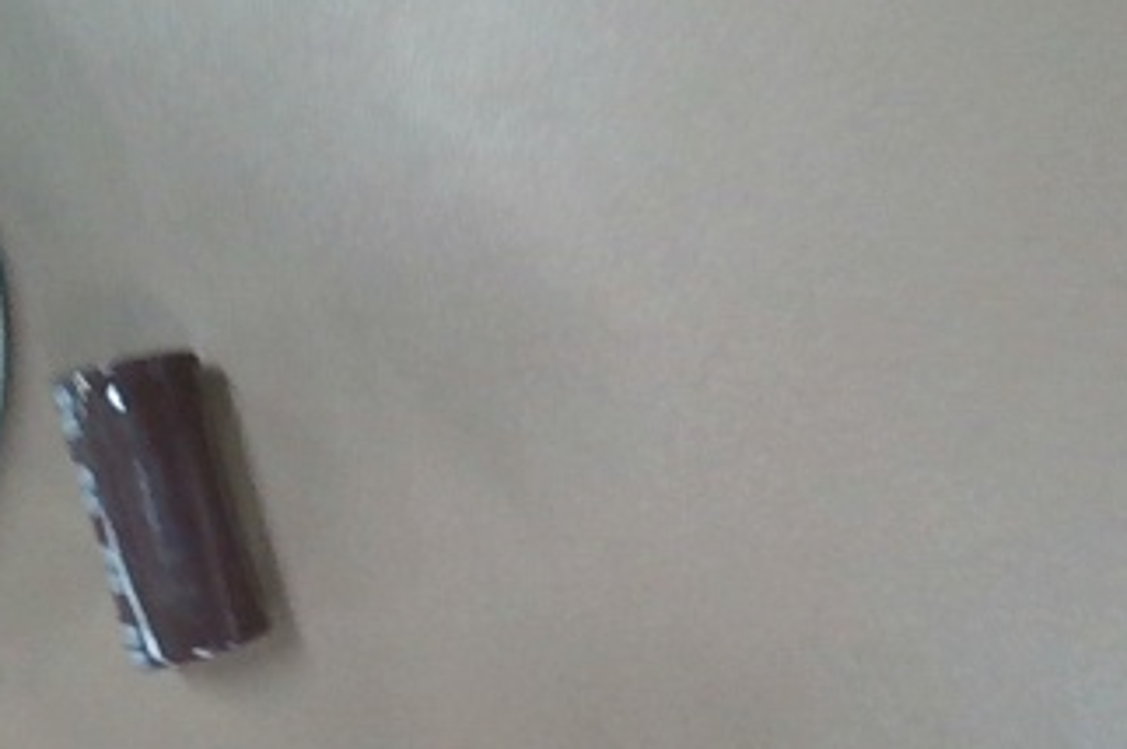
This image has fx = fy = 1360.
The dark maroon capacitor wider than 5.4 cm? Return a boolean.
False
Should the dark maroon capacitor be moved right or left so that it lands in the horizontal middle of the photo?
Right.
